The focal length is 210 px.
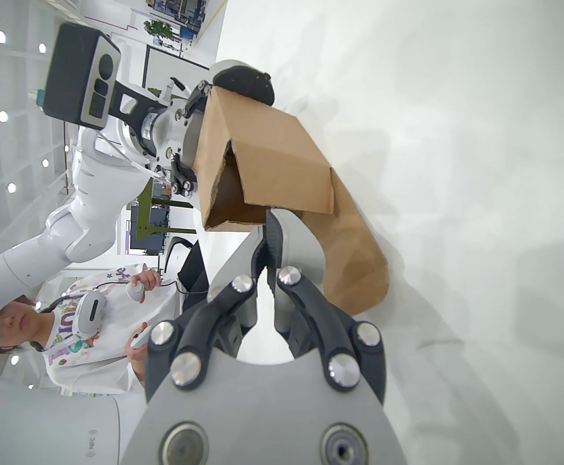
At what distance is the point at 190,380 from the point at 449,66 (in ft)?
0.551

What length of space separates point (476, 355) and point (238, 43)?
49.3 cm

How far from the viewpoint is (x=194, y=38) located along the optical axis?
3369mm

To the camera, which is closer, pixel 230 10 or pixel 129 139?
pixel 129 139

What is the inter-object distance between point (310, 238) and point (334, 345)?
0.045 meters

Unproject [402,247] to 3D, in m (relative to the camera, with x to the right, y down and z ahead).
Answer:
(0.068, 0.014, 0.113)

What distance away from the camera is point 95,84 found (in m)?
0.146

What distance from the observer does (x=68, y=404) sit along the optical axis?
305 millimetres

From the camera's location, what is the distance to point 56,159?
488.8cm

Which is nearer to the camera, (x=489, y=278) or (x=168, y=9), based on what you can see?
(x=489, y=278)

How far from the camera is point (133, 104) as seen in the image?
0.715ft

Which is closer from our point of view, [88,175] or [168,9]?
[88,175]

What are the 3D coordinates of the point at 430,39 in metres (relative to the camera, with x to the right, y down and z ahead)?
(0.083, -0.098, 0.104)

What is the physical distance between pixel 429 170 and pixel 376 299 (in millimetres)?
76

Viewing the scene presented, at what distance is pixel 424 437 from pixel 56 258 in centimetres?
60.1

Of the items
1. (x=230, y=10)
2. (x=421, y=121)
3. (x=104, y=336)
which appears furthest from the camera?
(x=104, y=336)

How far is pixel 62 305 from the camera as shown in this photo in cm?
66.9

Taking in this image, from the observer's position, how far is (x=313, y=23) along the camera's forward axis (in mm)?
193

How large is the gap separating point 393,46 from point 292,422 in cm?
19.0

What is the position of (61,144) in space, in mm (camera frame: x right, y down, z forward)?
(-5496, -1937, 4929)

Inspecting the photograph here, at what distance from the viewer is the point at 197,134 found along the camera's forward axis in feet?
0.673

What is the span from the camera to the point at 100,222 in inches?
15.05

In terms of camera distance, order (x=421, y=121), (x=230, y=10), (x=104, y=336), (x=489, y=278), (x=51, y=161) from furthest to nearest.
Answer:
(x=51, y=161) > (x=104, y=336) > (x=230, y=10) > (x=421, y=121) > (x=489, y=278)
